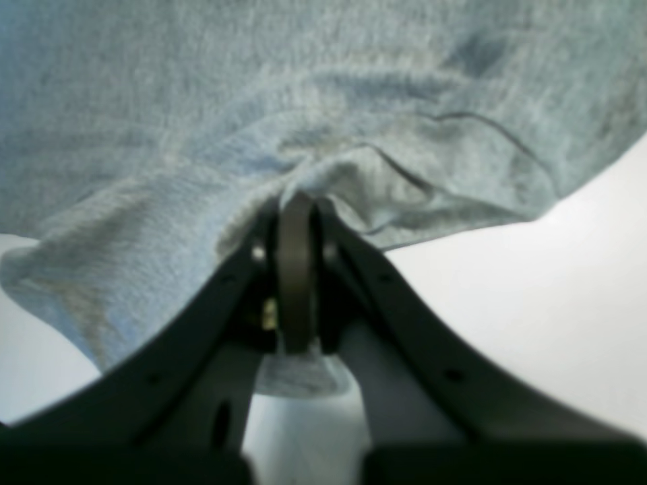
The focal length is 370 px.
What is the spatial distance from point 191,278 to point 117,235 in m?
0.042

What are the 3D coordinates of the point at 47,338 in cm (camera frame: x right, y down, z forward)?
(-15.7, 5.5, 20.2)

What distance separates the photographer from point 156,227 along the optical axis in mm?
156

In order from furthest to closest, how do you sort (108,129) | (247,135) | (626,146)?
1. (108,129)
2. (247,135)
3. (626,146)

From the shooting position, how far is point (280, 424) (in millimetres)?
143

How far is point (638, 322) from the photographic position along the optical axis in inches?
4.26

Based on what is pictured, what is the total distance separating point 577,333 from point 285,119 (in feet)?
0.395

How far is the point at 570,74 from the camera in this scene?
108 mm

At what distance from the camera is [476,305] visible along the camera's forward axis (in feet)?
0.406

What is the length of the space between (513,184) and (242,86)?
11.2 centimetres

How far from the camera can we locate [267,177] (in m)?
0.143

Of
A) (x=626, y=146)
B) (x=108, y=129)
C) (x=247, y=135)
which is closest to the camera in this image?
(x=626, y=146)

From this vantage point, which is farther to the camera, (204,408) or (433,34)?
(433,34)

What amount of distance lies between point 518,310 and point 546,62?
7.5 cm

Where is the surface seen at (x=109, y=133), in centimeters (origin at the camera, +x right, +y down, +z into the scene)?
(-11.9, -6.0, 19.9)

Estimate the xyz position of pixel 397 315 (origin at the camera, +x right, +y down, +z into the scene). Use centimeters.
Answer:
(1.4, 1.4, 7.2)

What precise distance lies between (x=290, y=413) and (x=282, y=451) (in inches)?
0.63

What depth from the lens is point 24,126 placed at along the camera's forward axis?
0.233 meters

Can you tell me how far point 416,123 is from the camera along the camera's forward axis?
12.5cm

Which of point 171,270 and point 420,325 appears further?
point 171,270

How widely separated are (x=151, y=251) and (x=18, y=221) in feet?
0.458

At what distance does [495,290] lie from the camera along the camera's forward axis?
4.82 inches

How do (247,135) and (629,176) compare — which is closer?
(629,176)
